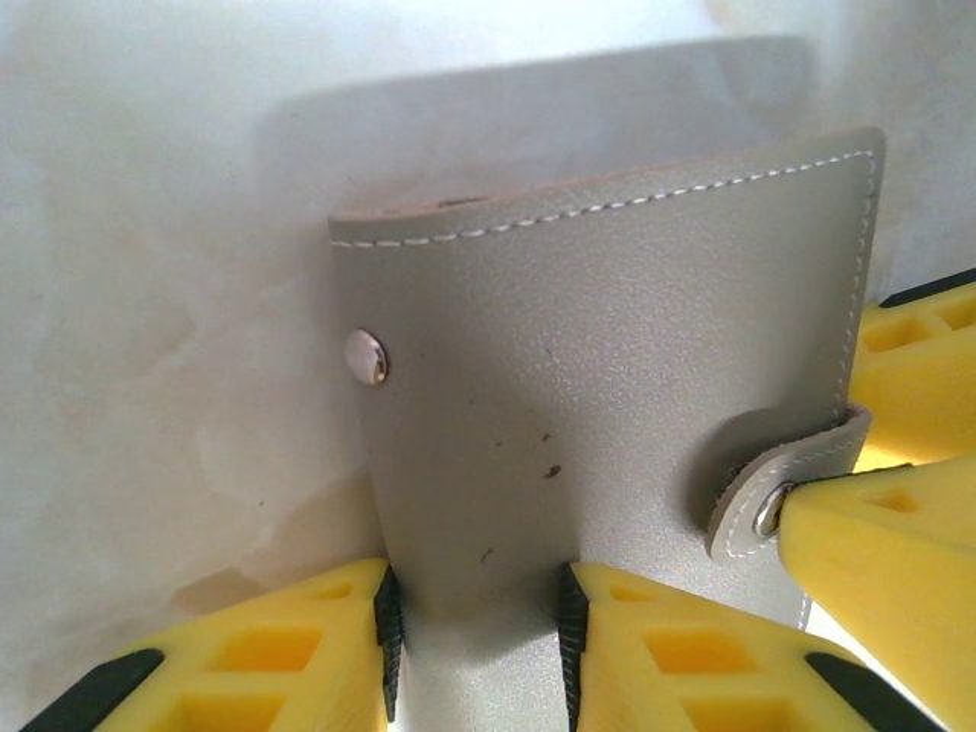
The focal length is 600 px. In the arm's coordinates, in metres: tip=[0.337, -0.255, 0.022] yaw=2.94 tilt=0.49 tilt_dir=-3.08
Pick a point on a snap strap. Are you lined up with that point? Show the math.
Snap strap: at (770, 479)
Going straight down, the gripper lands at: (483, 590)
Offset right in the image ≈ 0.042 m
Offset up in the image ≈ 0.017 m
Image right, in the arm's axes = (cos(yaw), sin(yaw)) = (cos(2.94), sin(2.94)) = (-0.980, 0.200)
Image up, in the arm's axes = (-sin(yaw), cos(yaw)) = (-0.200, -0.980)
Move = offset right × image right + offset up × image up = 0.042 × (-0.980, 0.200) + 0.017 × (-0.200, -0.980) = (-0.045, -0.008) m
Target = tip + move = (0.337, -0.255) + (-0.045, -0.008) = (0.292, -0.263) m
Distance to move = √((-0.045)² + (-0.008)²) = 0.046 m
Lined up (within 0.02 m)? 0.046 ≥ 0.02, so no
